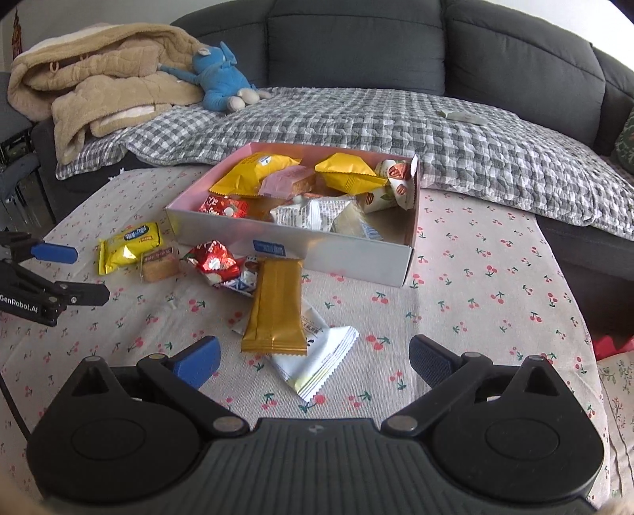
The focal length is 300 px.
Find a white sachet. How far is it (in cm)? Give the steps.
Location: (317, 356)
Edges: (289, 385), (326, 324)
Size in the image = sqrt((326 - 289)^2 + (385 - 324)^2) = 71 px
True size ≈ 4.8 cm
Distance = focal length * true size / size in the image = 300 * 4.8 / 71 = 20.3 cm
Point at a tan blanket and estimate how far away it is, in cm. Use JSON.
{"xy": [103, 87], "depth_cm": 56.3}
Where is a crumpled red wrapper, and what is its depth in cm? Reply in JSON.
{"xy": [214, 261], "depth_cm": 23.5}
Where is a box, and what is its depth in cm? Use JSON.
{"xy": [348, 257], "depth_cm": 24.7}
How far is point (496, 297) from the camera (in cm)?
23.5
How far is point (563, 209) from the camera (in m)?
0.313
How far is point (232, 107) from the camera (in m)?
0.633
